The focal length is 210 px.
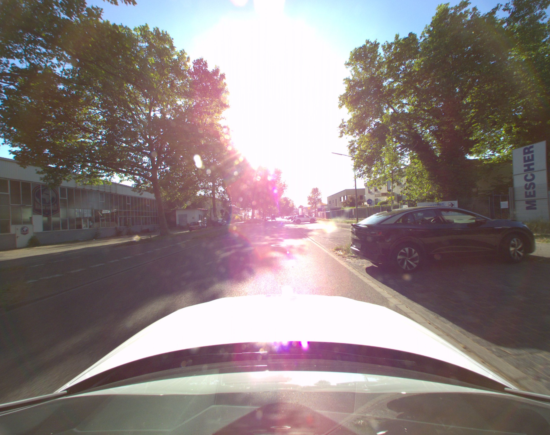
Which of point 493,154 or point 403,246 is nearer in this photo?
point 403,246

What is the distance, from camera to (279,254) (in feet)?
28.5

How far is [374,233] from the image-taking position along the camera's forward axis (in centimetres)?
529

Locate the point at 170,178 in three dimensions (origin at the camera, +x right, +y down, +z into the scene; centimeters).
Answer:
(-1415, -490, 2678)

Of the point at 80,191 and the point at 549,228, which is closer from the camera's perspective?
the point at 549,228

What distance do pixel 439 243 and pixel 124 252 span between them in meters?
13.1

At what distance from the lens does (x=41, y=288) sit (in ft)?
16.9

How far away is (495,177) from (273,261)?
27267 mm

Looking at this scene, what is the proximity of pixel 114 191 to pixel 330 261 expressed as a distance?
36040mm

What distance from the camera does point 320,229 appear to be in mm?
21613

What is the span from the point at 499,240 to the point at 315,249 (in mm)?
5992

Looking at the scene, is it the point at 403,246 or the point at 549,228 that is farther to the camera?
the point at 549,228

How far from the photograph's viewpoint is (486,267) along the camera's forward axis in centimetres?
502

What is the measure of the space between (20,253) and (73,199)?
11.1 metres

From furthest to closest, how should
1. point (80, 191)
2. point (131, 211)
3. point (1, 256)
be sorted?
point (131, 211)
point (80, 191)
point (1, 256)

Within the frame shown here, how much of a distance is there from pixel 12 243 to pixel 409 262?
3105 centimetres

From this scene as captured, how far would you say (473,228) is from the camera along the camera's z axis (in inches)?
206

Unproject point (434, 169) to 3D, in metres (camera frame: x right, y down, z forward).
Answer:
(15.54, -4.63, 20.51)

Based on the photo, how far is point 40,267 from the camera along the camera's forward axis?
24.0ft

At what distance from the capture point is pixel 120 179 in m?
22.5

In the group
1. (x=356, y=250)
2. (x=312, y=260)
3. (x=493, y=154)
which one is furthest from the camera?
(x=493, y=154)

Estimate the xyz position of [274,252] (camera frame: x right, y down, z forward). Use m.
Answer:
(-0.20, 1.58, 9.24)

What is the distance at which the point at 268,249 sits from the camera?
977 centimetres
